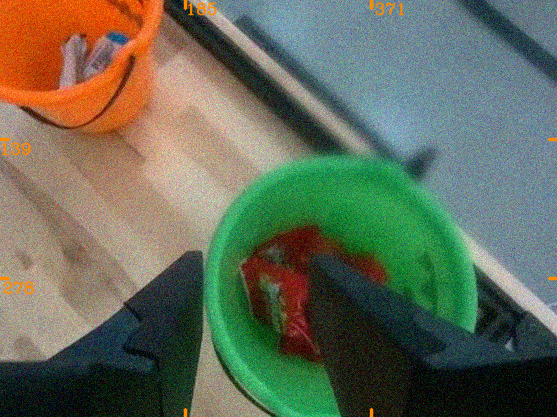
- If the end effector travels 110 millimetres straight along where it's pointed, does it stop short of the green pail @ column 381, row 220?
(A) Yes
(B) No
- (A)
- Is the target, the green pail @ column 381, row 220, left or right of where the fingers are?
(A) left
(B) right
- (B)
